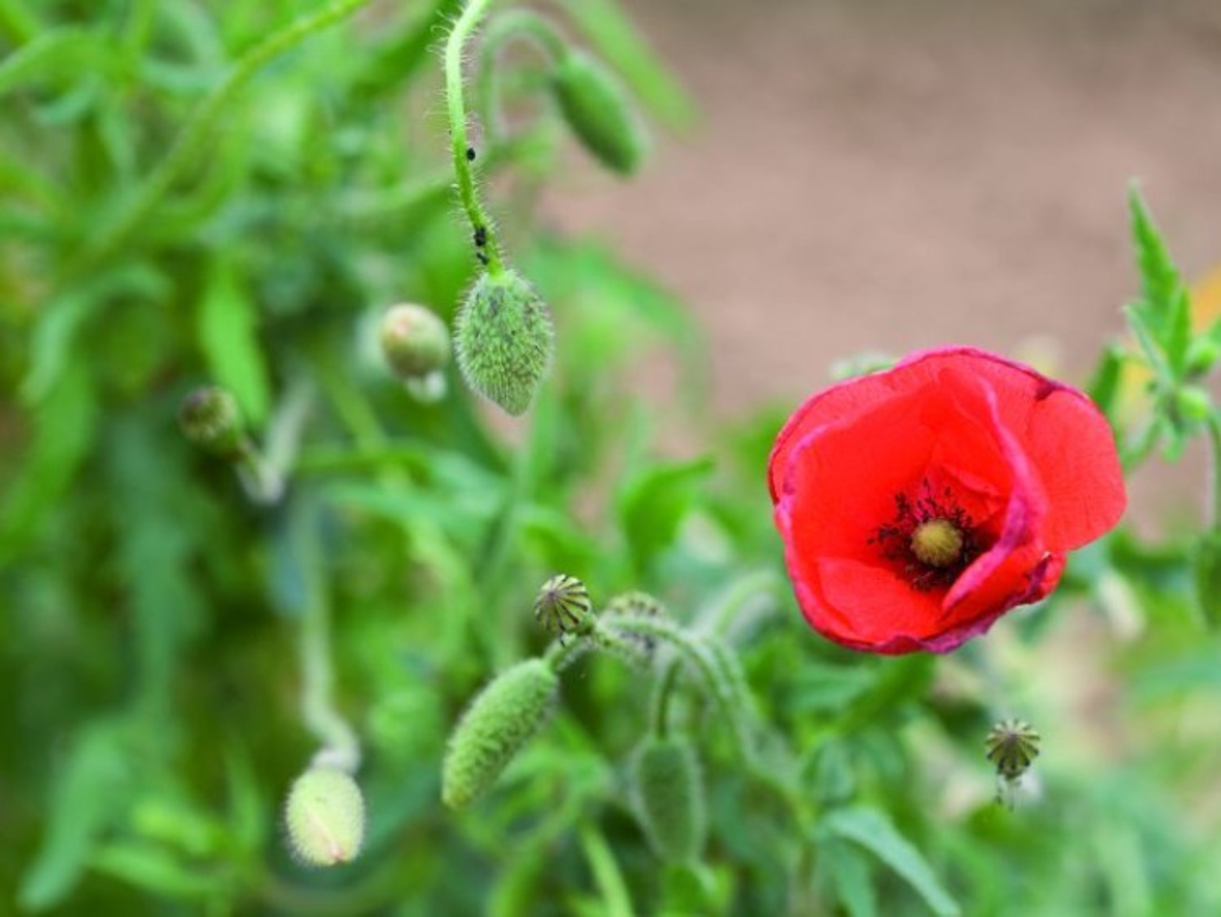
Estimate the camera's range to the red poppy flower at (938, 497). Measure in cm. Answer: ~43.5cm.
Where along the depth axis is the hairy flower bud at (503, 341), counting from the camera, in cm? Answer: ~43.3cm.
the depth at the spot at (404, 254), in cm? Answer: ~65.2cm.
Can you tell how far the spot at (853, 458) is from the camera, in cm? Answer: ~42.3cm.
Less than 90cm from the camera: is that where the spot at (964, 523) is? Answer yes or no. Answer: Yes.
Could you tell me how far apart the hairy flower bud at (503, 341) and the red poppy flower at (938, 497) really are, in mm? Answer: ~72mm.
